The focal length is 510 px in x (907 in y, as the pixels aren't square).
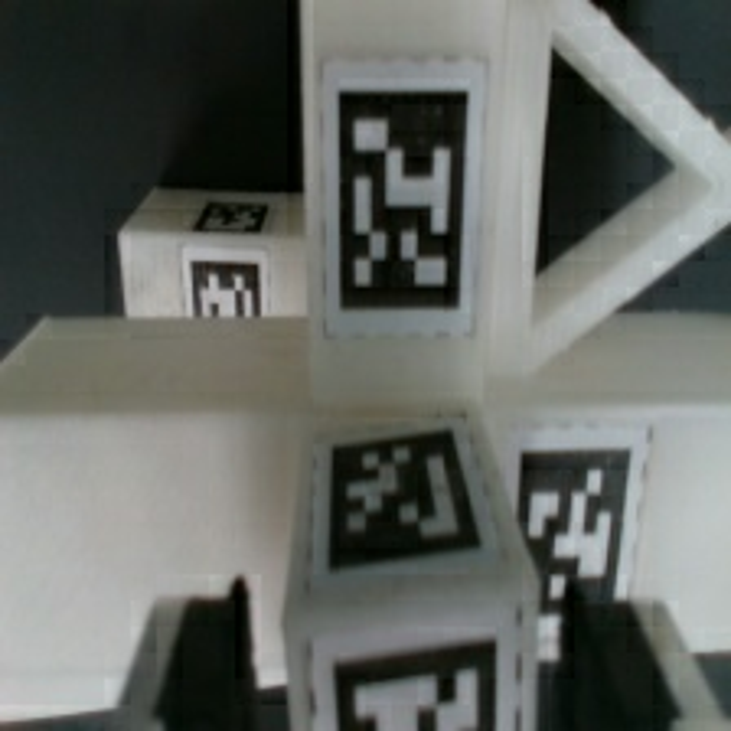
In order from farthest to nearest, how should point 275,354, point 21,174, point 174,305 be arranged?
1. point 21,174
2. point 174,305
3. point 275,354

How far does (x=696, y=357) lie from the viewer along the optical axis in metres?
0.10

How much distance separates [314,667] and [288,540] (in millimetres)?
30

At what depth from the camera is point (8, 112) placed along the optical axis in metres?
0.17

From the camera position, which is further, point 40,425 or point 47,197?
point 47,197

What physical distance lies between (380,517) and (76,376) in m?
0.06

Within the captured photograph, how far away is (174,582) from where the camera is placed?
91mm

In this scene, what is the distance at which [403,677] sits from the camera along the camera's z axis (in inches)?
2.44

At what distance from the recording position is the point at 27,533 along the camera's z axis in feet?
0.29

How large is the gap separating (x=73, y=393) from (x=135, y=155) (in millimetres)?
100

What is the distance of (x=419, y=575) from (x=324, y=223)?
0.115 ft

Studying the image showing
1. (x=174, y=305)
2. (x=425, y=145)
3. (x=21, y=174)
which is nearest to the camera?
(x=425, y=145)

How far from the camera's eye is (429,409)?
88 millimetres

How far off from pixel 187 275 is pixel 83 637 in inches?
2.89

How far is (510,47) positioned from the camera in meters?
0.08

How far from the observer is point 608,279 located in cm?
9.2

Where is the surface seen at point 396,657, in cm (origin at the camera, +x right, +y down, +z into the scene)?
(0.3, 2.0, 6.1)

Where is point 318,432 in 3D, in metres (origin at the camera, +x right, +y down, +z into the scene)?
(-0.009, 0.007, 0.085)

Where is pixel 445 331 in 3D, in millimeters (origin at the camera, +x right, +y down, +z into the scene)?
(12, -3, 85)

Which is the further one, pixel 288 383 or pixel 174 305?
pixel 174 305

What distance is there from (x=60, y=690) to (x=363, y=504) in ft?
0.21

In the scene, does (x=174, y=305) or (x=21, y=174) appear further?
(x=21, y=174)

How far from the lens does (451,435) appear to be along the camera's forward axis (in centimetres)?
8.2
